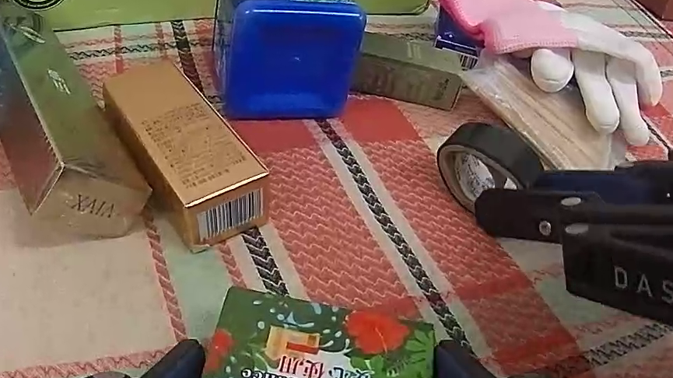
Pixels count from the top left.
1. If the image is split into two equal columns numbered 0 and 1 from the left, which holds the pink-white glove, column 1 or column 0?
column 1
2. Compared with panning left, does panning the camera right carry less or more chance of the green-silver carton at pixel (47,120) blocking the middle of the view?
less
3. If the image is split into two equal columns numbered 0 and 1 from the left, which holds the pink-white glove, column 0 or column 1?
column 1
4. If the image were flipped top to bottom before planning, on which side, right or left, would the gold carton at pixel (187,152) appear?
left
